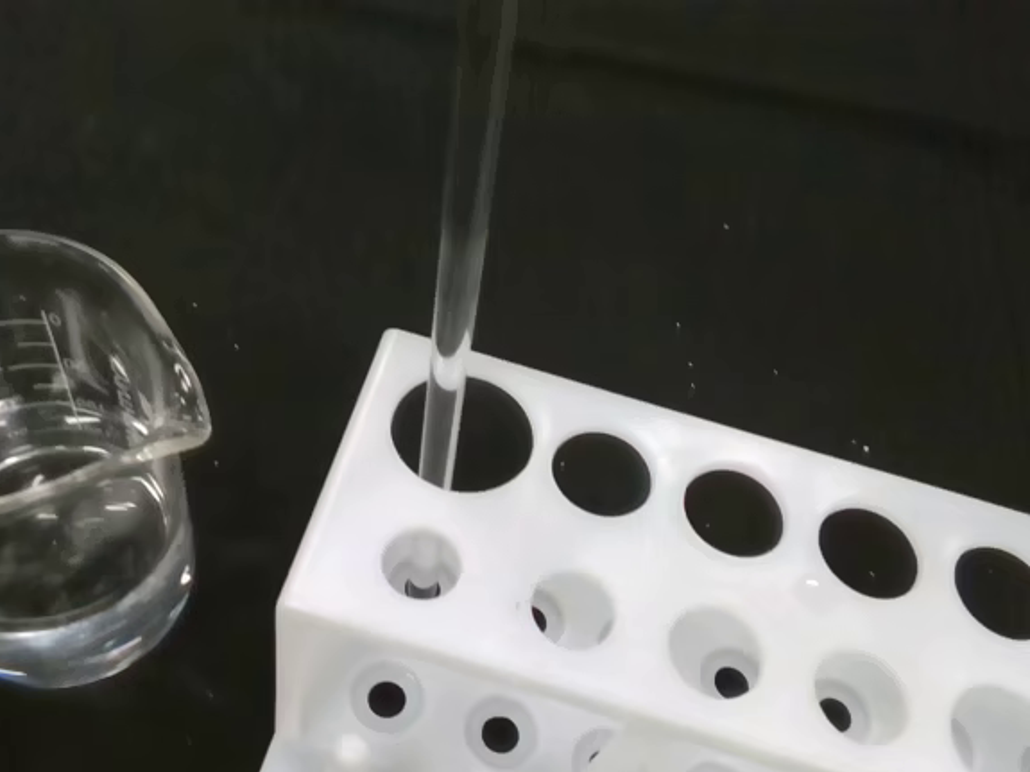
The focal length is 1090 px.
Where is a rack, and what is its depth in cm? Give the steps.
Location: (672, 609)
Endpoints: (282, 594), (959, 594)
Size in pixels = 959 − 282 = 677 px
Actual size ≈ 13.5 cm
Depth = focal length × actual size / size in pixels = 1090 × 13.5 / 677 = 21.7 cm
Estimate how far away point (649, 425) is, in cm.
23.5
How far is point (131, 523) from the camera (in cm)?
23.2
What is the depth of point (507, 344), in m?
0.353
